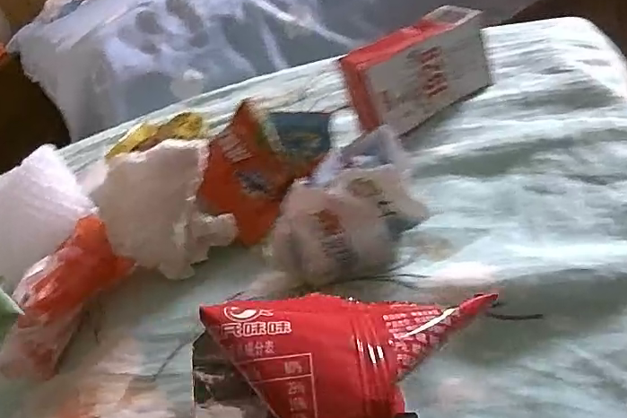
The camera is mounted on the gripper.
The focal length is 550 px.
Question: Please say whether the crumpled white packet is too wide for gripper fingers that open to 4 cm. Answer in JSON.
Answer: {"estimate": true}

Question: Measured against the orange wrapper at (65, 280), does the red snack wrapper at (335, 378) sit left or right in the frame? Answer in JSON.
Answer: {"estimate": "right"}

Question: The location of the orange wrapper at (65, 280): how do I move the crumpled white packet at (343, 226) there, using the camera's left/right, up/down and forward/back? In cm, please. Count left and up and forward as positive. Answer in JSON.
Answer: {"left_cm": 14.5, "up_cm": -1.9, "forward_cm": 5.7}

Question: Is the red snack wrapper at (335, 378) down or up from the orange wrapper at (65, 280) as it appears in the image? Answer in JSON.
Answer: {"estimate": "down"}

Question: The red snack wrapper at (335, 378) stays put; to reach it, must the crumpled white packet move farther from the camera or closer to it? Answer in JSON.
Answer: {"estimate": "closer"}

